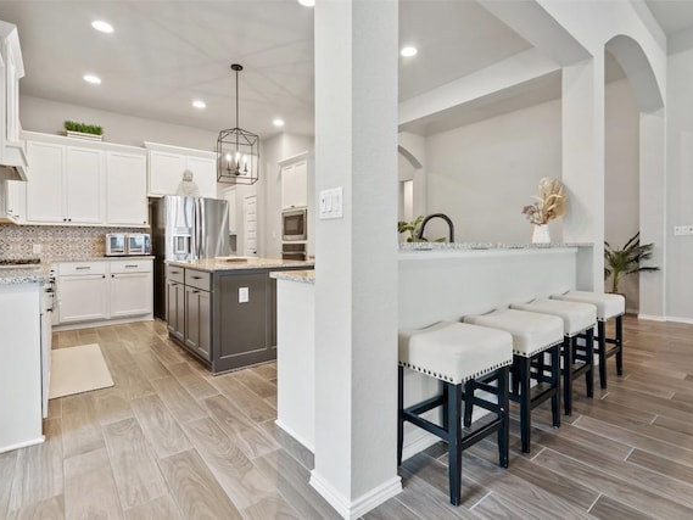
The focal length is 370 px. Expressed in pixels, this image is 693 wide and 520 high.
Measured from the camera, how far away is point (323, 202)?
1504mm

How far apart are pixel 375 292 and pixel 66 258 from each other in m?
5.36

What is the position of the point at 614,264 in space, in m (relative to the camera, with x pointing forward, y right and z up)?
(4.86, 3.55, -0.06)

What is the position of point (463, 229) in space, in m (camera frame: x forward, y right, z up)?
(6.75, 2.14, 0.55)

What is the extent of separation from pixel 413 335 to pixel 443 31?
11.1 feet

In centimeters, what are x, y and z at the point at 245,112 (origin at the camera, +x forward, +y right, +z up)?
(572, -154, 225)

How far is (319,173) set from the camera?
5.07 ft

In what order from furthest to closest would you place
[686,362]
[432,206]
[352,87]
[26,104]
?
[432,206] → [26,104] → [686,362] → [352,87]

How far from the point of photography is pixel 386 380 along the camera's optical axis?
154 centimetres

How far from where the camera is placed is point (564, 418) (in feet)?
7.20

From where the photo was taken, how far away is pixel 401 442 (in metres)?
1.73

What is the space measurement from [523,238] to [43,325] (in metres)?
5.96

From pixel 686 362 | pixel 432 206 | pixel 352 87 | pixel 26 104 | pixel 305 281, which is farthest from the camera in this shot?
pixel 432 206

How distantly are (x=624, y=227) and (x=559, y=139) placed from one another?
155cm

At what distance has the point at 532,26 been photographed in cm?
280

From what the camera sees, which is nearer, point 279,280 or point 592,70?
point 279,280

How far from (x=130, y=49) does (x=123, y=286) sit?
2.91 metres

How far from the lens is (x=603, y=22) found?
326 centimetres

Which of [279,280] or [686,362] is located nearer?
[279,280]

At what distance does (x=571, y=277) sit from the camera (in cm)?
321

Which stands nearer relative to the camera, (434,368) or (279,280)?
(434,368)

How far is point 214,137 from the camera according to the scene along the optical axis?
6.65 meters

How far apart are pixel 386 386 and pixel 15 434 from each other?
1.98 m
